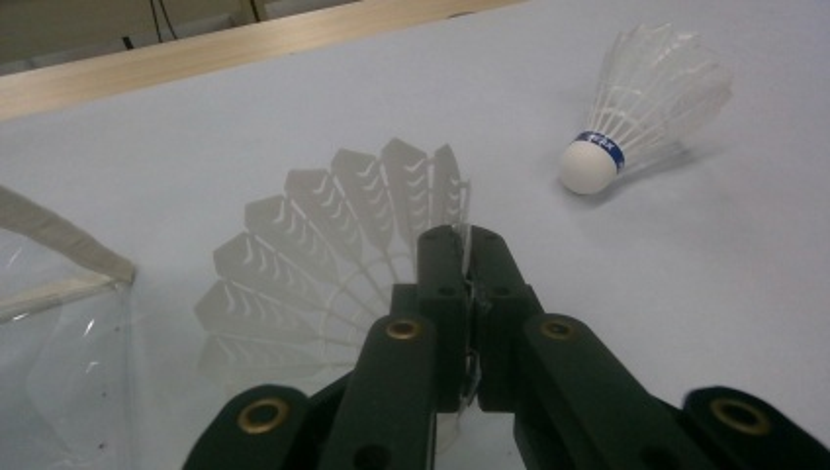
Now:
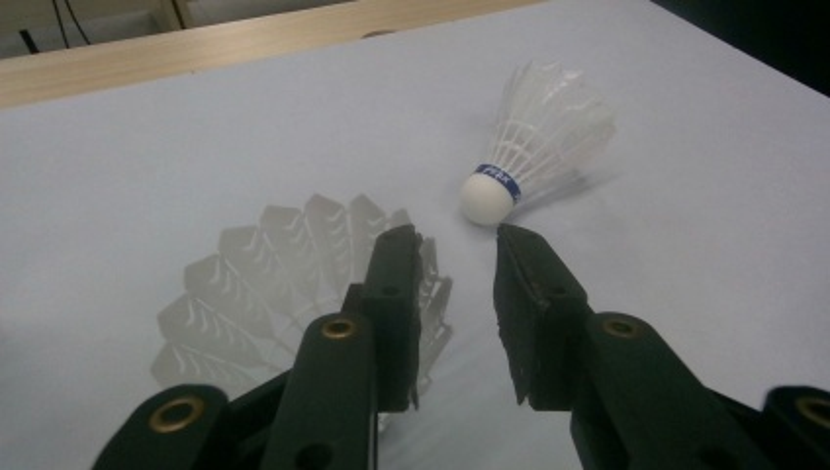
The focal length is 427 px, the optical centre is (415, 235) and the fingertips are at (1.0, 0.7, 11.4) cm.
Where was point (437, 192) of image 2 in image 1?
[532, 163]
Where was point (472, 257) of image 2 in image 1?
[570, 227]
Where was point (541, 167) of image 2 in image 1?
[648, 134]
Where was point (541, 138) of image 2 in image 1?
[648, 103]
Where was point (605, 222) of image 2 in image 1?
[712, 194]
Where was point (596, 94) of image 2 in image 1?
[713, 56]
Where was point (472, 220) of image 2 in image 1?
[571, 189]
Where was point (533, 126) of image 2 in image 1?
[640, 91]
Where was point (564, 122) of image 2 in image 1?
[675, 86]
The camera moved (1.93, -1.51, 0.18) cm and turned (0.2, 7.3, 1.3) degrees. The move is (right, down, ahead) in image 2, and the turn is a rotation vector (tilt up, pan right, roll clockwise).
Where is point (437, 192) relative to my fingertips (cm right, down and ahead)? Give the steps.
Same point in image 1: (532, 163)
Lens distortion: small
Corrected for the turn = (532, 163) rotated by (-0.2, -7.3, -1.3) degrees = (474, 164)
Parallax in x = 474 - 437 = 37 px
Pixels from centre = 474 - 415 = 59 px
Depth = (focal length × move right - pixels from centre × move ahead) / parallax = (427 × 1.93 - 59 × 0.18) / 37 = (824.11 - 10.62) / 37 = 813.49 / 37 = 22.0 cm
Right of the camera = (x - centre x) × depth / focal length = (437 - 415) × 22.0 / 427 = 1.1 cm
Down from the camera = (y - centre y) × depth / focal length = (192 - 235) × 22.0 / 427 = -2.2 cm
From the fingertips = (right, down, depth) - fingertips = (1.1, -2.2, 22.0) - (1.0, 0.7, 11.4) = (0.1, -2.9, 10.6) cm
If I closed now, would that point be between the fingertips? no
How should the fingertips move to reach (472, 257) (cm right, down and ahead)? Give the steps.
Same point in image 1: (570, 227)
Lens distortion: small
Corrected for the turn = (570, 227) rotated by (-0.2, -7.3, -1.3) degrees = (511, 226)
Parallax in x = 511 - 472 = 39 px
Pixels from centre = 511 - 415 = 96 px
Depth = (focal length × move right - pixels from centre × move ahead) / parallax = (427 × 1.93 - 96 × 0.18) / 39 = (824.11 - 17.28) / 39 = 806.83 / 39 = 20.7 cm
Right of the camera = (x - centre x) × depth / focal length = (472 - 415) × 20.7 / 427 = 2.8 cm
Down from the camera = (y - centre y) × depth / focal length = (257 - 235) × 20.7 / 427 = 1.1 cm
From the fingertips = (right, down, depth) - fingertips = (2.8, 1.1, 20.7) - (1.0, 0.7, 11.4) = (1.8, 0.4, 9.3) cm
If I closed now, would that point be between the fingertips? no
